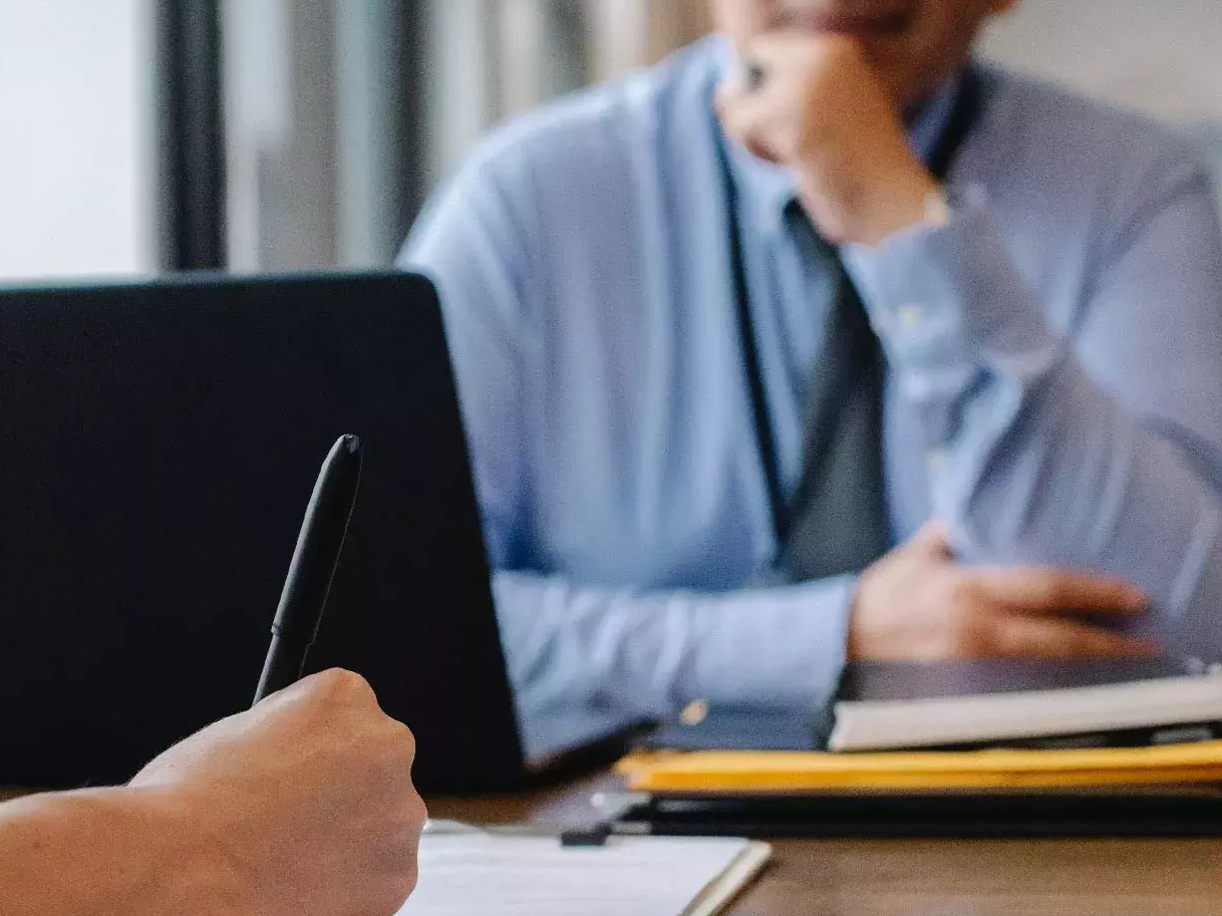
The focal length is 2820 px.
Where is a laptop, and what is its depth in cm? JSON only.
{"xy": [86, 513], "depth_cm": 109.7}
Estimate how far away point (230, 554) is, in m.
1.09
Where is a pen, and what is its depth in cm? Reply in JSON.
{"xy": [311, 567], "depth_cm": 95.5}
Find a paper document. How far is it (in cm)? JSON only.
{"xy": [554, 904], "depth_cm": 93.1}
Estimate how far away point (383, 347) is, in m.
1.07
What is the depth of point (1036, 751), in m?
1.09
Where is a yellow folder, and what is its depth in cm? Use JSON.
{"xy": [953, 768], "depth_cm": 108.7}
